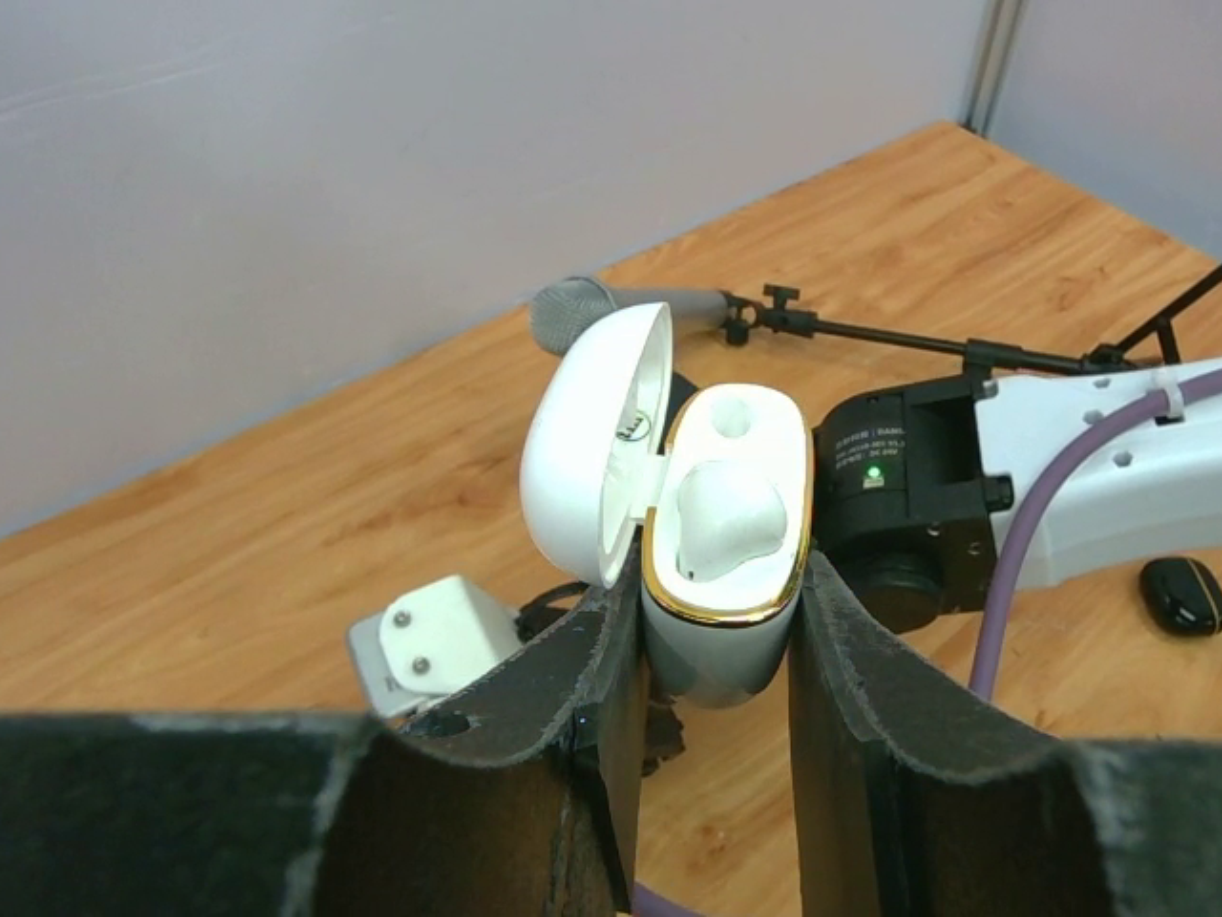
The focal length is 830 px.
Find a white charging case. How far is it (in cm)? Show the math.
Position in the image: (713, 495)
Edge pixels: (564, 362), (791, 614)
Apparent span = √((791 − 564)² + (614 − 362)²) = 339 px
Physical span ≈ 4.6 cm
Distance from the camera = focal length × physical span ÷ apparent span = 830 × 4.6 ÷ 339 = 11.3 cm
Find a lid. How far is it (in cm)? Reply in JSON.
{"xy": [589, 463], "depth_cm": 10.2}
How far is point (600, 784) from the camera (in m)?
0.08
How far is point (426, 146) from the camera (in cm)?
55.7
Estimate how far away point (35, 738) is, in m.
0.03
